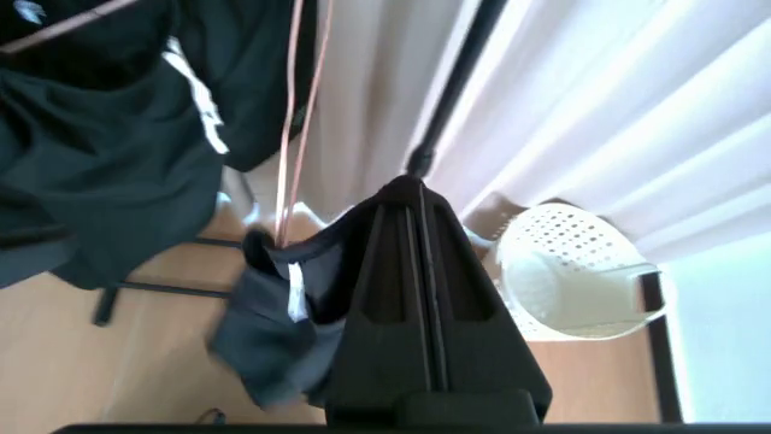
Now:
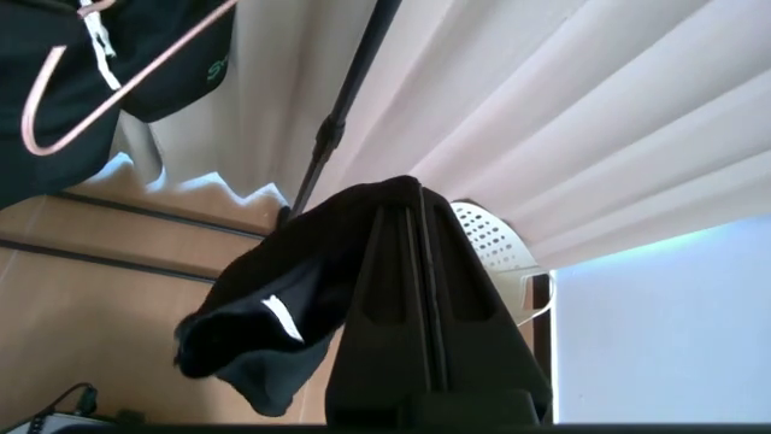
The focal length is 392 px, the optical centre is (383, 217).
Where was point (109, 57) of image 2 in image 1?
[217, 126]
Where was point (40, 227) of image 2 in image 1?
[162, 269]
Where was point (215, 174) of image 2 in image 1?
[300, 204]
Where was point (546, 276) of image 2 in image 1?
[656, 274]
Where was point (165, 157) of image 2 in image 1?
[258, 195]
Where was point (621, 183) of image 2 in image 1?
[744, 165]
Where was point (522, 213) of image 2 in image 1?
[620, 209]
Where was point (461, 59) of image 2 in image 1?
[542, 63]
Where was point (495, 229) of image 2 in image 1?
[591, 227]
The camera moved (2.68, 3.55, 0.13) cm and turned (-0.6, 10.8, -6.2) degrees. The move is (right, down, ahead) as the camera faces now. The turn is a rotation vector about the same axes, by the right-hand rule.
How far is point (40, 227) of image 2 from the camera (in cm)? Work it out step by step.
Same point in image 1: (162, 269)
Lens distortion: small
With the camera's turn undone = (162, 269) rotated by (0.6, -10.8, 6.2) degrees = (47, 240)
Disparity in y = 240 - 227 = 13 px
Pixels from centre = 240 - 217 = 23 px
Depth = (focal length · move down - pixels from centre · move ahead) / disparity = (392 · 3.55 - 23 · 0.13) / 13 = (1391.6 - 2.99) / 13 = 1388.61 / 13 = 106.8 cm
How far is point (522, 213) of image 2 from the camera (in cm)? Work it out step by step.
Same point in image 1: (620, 209)
Lens distortion: small
With the camera's turn undone = (620, 209) rotated by (0.6, -10.8, 6.2) degrees = (528, 225)
Disparity in y = 225 - 213 = 12 px
Pixels from centre = 225 - 217 = 8 px
Depth = (focal length · move down - pixels from centre · move ahead) / disparity = (392 · 3.55 - 8 · 0.13) / 12 = (1391.6 - 1.04) / 12 = 1390.56 / 12 = 115.9 cm
